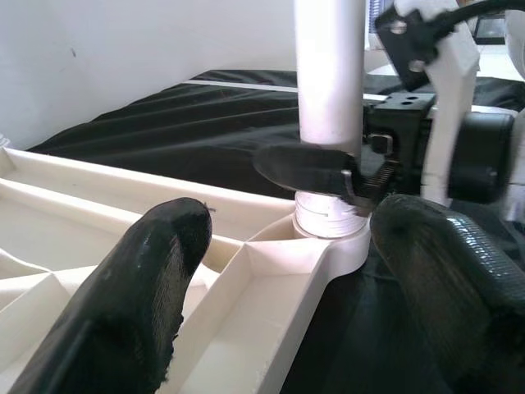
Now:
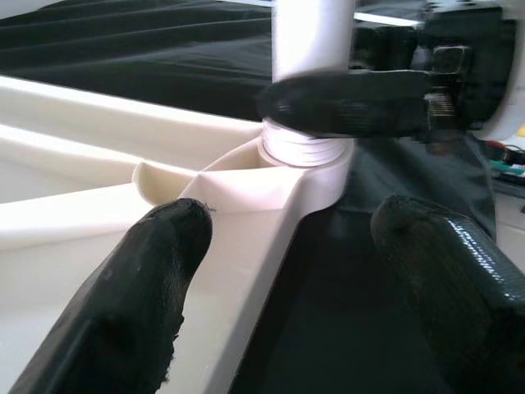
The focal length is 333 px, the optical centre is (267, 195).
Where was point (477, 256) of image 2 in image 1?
on the gripper
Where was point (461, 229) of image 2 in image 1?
on the gripper
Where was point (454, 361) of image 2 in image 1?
on the gripper
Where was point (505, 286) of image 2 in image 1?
on the gripper
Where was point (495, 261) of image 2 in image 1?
on the gripper
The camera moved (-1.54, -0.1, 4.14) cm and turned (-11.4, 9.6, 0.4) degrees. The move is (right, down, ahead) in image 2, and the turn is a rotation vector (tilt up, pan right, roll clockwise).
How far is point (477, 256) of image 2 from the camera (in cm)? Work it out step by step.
Same point in image 1: it moves with the camera, so can't triangulate
Depth by eye ≈ 6.3 cm
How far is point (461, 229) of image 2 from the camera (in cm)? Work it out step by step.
Same point in image 1: it moves with the camera, so can't triangulate
Depth by eye ≈ 6.9 cm
